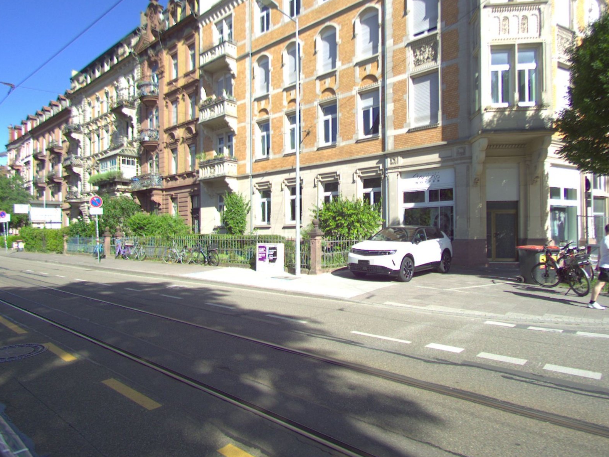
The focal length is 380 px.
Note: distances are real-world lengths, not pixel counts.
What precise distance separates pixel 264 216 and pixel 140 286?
13.1 m

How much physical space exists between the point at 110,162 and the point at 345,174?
23210 millimetres

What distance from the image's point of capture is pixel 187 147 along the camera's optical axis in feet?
94.7

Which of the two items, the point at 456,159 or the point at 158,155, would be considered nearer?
the point at 456,159

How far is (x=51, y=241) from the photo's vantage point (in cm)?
3009

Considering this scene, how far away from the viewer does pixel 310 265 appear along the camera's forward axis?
1325cm

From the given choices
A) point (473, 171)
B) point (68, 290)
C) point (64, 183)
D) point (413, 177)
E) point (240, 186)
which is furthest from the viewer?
point (64, 183)

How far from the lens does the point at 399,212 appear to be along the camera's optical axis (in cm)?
1752

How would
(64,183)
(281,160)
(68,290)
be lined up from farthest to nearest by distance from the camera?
(64,183) > (281,160) > (68,290)

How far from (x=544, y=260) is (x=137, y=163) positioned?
31677 mm

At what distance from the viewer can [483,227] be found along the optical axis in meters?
15.5

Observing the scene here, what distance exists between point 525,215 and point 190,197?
2183 centimetres

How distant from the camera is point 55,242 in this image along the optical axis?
29.6 m

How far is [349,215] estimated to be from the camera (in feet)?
50.0

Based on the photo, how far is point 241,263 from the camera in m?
15.5

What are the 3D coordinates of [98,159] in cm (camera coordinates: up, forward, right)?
(688, 3896, -2125)

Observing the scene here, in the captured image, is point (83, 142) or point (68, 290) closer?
point (68, 290)

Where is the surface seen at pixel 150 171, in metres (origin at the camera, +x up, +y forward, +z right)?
(4.79, 32.79, -13.33)

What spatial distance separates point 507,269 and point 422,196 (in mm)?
8088

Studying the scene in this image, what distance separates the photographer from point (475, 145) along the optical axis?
15100mm

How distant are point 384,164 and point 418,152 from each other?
169 cm

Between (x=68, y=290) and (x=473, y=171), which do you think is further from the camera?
(x=473, y=171)

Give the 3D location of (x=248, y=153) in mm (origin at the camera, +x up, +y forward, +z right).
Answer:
(4593, 24005, -3528)
